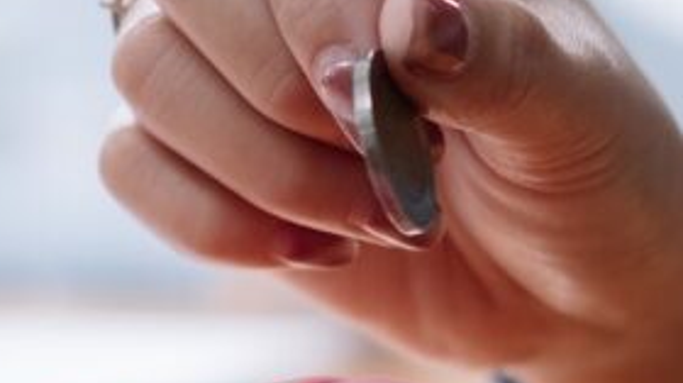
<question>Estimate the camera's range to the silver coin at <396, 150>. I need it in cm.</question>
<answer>The camera is separated from the silver coin at <396, 150> by 54.1 cm.</answer>
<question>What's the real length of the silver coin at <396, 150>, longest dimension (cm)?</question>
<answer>Lengthwise, the silver coin at <396, 150> comes in at around 2.7 cm.</answer>
